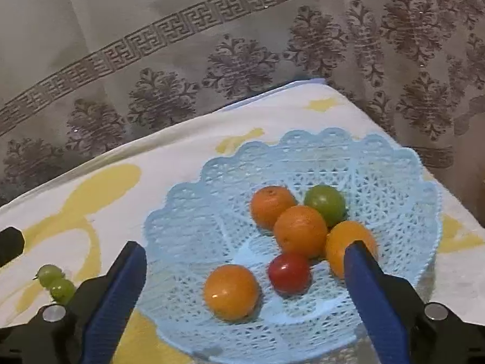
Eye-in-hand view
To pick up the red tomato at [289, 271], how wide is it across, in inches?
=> 1.1 in
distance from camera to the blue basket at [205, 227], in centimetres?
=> 28.1 cm
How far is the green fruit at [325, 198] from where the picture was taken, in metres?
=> 0.247 m
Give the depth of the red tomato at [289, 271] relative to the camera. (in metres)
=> 0.207 m
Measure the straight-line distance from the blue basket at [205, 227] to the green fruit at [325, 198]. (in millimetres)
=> 105 mm
